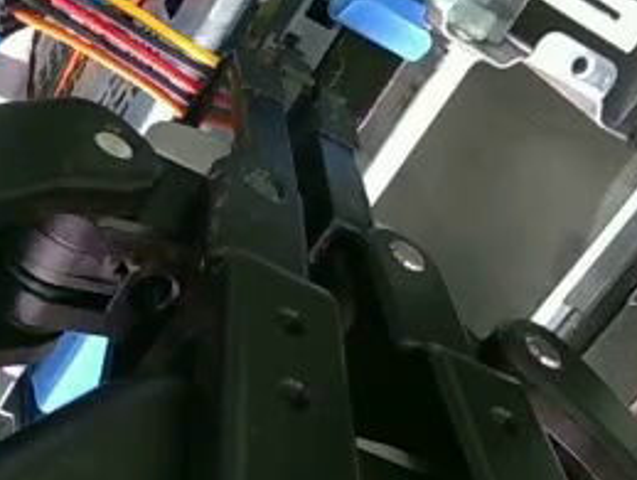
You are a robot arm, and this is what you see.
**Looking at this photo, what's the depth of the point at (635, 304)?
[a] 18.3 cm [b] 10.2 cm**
a

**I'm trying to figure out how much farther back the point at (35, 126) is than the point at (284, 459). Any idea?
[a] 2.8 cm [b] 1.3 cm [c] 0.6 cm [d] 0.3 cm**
a

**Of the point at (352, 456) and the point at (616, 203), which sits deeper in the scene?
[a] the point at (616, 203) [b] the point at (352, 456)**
a

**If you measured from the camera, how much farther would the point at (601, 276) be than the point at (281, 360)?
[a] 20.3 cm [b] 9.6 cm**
b

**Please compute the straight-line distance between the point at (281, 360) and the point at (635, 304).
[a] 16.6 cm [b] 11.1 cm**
b

